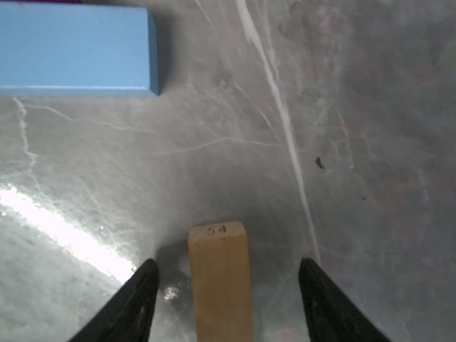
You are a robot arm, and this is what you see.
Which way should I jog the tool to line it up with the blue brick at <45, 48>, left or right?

Left!

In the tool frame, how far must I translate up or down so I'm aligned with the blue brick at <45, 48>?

3.4 in up

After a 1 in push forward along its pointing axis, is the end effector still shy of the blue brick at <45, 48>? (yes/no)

no

